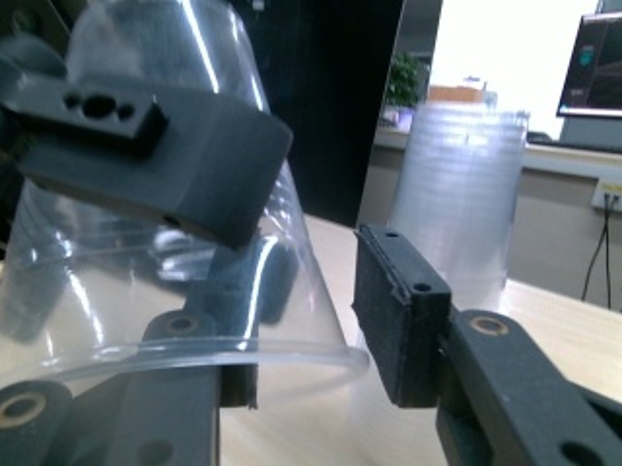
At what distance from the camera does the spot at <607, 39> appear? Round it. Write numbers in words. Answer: One hundred fifty-three centimetres.
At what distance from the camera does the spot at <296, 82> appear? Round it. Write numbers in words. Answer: One hundred thirty-four centimetres.
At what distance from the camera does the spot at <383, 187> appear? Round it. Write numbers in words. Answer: One hundred ninety-two centimetres.
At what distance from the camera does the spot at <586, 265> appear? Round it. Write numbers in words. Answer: One hundred thirty-eight centimetres.
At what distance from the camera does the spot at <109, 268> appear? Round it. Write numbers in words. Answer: Nine centimetres.
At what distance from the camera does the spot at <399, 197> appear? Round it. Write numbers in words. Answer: Twenty-two centimetres.
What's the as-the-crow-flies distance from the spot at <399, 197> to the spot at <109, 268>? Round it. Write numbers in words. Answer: Sixteen centimetres.
